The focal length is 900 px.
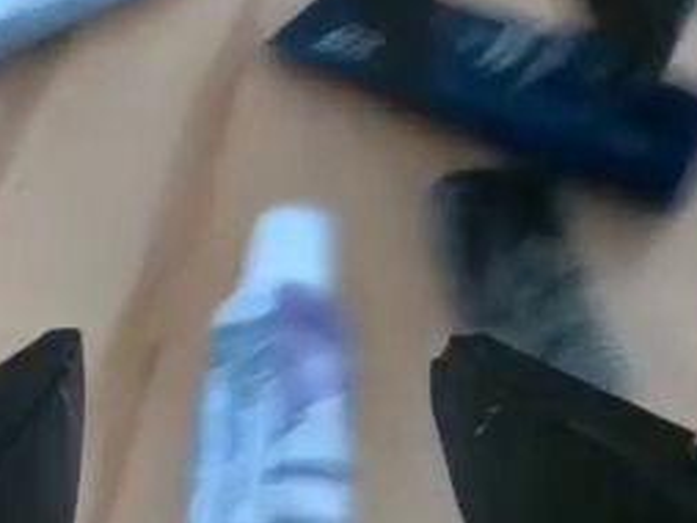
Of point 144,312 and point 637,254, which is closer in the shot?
point 144,312

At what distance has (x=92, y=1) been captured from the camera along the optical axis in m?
0.226

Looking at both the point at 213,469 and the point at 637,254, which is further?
the point at 637,254

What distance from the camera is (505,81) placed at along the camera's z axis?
207mm

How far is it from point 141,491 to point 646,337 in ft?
0.349

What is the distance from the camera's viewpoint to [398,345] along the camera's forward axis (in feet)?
0.619

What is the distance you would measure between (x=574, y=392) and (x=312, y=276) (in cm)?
8.2

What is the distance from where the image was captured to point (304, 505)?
142mm

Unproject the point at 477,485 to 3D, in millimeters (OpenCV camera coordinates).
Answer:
(13, 24, 100)

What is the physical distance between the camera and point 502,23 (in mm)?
214

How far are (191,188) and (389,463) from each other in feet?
0.249

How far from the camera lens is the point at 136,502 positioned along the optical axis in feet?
0.534

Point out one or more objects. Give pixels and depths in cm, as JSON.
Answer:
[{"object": "dark blue sachet", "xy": [497, 83], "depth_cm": 20.7}, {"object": "silver tube", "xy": [263, 430], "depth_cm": 14.8}]

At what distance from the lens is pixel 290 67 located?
9.05 inches

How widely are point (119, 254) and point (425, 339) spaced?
6.7 cm

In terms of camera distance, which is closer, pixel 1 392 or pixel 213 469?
pixel 1 392

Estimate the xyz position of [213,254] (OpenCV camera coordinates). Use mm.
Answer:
(-30, -1, 195)

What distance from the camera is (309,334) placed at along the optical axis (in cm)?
16.1
